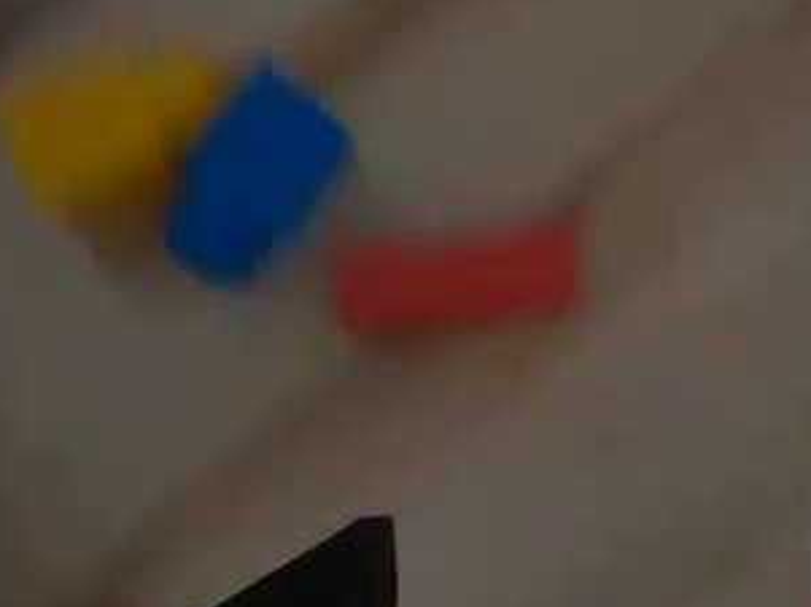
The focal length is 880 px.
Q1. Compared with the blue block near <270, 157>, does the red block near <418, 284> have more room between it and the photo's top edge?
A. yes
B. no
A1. A. yes

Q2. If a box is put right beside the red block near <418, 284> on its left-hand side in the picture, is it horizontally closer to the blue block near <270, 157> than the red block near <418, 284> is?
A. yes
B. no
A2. A. yes

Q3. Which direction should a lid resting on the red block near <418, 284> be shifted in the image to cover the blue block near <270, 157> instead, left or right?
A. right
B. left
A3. B. left

